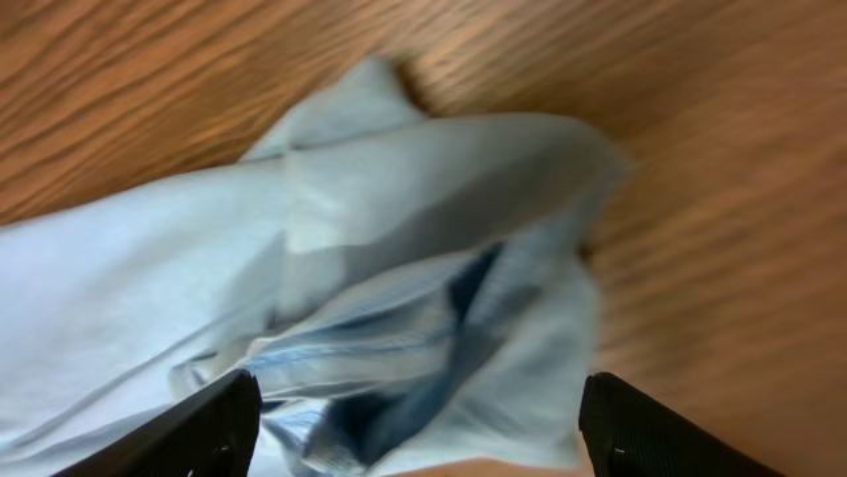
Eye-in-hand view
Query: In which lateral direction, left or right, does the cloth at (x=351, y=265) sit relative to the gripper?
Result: Left.
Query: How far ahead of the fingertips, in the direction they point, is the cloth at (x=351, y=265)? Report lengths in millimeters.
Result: ~68 millimeters.
